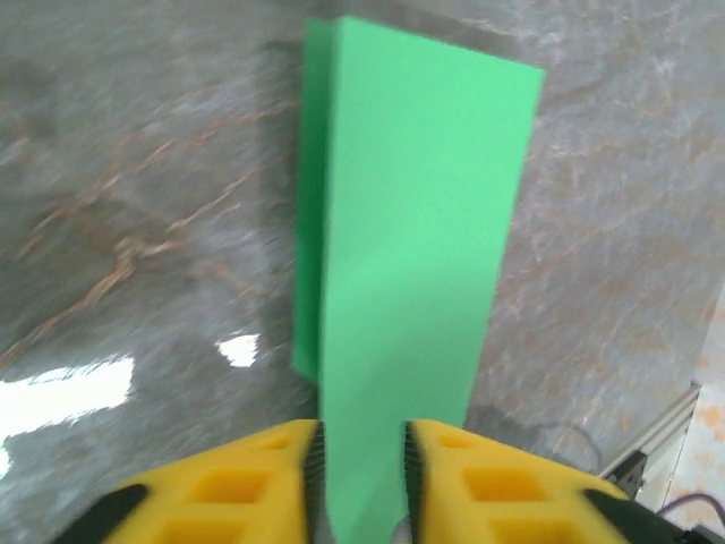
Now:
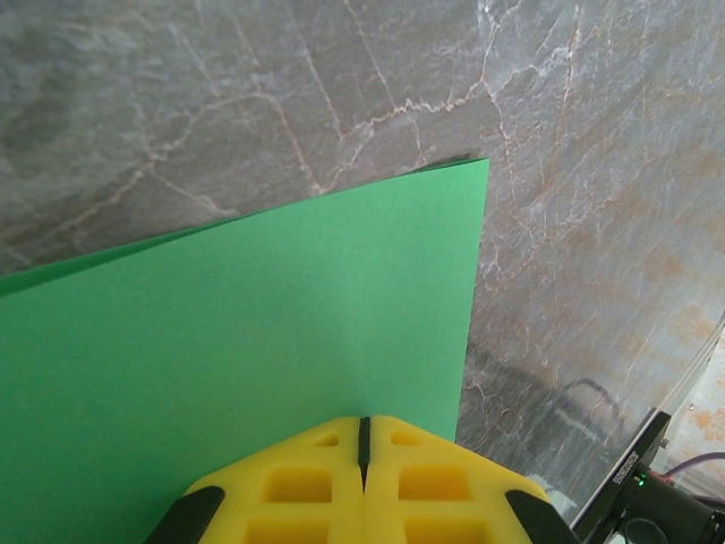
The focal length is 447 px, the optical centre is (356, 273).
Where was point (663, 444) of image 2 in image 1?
[640, 484]
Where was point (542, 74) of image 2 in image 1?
[542, 42]
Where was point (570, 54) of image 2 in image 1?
[557, 40]
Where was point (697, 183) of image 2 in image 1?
[646, 193]
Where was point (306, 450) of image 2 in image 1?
moved
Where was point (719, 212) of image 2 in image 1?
[671, 241]
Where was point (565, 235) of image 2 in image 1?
[553, 158]
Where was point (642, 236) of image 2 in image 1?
[606, 207]
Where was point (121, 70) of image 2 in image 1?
out of view
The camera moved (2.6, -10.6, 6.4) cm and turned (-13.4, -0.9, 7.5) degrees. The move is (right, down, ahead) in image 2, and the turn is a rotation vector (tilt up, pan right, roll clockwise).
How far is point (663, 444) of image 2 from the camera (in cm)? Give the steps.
In image 1: (640, 484)
Lens distortion: small
With the camera's turn undone = (640, 484) rotated by (13.4, 0.9, -7.5) degrees = (647, 333)
Parallax in y = 333 - 444 = -111 px
Pixels from centre = 333 - 273 = 60 px
Depth = (focal length × move down - pixels from centre × move ahead) / parallax = (447 × (-10.6) - 60 × 6.4) / (-111) = (-4738.2 - 384) / (-111) = -5122.2 / (-111) = 46.1 cm
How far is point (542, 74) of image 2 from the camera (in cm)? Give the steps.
In image 1: (542, 42)
Lens distortion: small
With the camera's turn undone = (542, 42) rotated by (13.4, 0.9, -7.5) degrees = (539, -143)
Parallax in y = -143 - 74 = -217 px
Pixels from centre = -143 - 273 = -416 px
Depth = (focal length × move down - pixels from centre × move ahead) / parallax = (447 × (-10.6) - (-416) × 6.4) / (-217) = (-4738.2 - (-2662.4)) / (-217) = -2075.8 / (-217) = 9.6 cm
